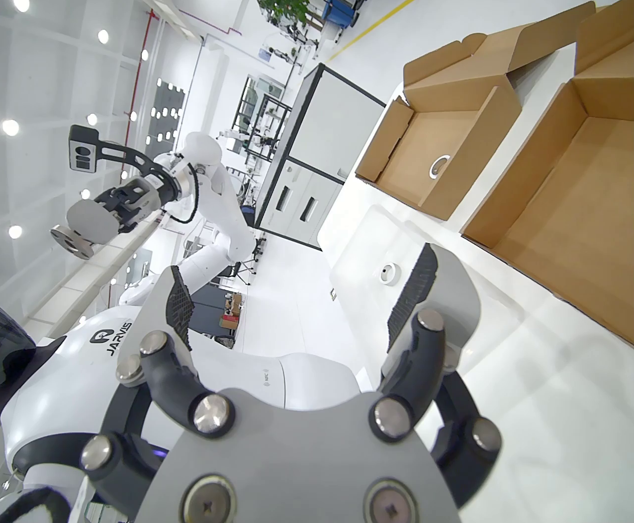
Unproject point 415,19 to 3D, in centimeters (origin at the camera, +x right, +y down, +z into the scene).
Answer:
(99.8, -243.8, 220.5)

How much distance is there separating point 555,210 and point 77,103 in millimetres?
5643

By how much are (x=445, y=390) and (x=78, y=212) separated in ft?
1.344

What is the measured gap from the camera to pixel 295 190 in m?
1.119

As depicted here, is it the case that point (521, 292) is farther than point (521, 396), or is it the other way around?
point (521, 292)

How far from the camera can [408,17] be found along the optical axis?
92.15 inches

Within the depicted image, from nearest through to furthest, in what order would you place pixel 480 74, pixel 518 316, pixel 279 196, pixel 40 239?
pixel 518 316
pixel 480 74
pixel 279 196
pixel 40 239

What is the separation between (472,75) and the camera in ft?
1.286

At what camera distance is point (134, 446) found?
59mm

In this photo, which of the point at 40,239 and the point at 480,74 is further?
the point at 40,239

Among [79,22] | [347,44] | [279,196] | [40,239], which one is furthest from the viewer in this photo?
[347,44]

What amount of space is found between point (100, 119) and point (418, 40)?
207.18 inches

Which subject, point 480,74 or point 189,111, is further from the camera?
point 189,111

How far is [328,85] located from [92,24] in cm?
476.8

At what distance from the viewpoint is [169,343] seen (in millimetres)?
74

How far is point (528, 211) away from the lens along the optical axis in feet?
1.036

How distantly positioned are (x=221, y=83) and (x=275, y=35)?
1.547 m

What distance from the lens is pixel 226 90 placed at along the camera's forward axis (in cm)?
507.7

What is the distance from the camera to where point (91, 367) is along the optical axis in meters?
0.325

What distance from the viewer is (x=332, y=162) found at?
1.099m

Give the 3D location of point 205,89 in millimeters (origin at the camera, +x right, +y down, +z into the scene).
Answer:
(-2559, -3884, 4999)

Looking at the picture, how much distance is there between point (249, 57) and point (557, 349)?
6.693m

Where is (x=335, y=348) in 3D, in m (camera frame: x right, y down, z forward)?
(0.132, 0.726, 1.995)
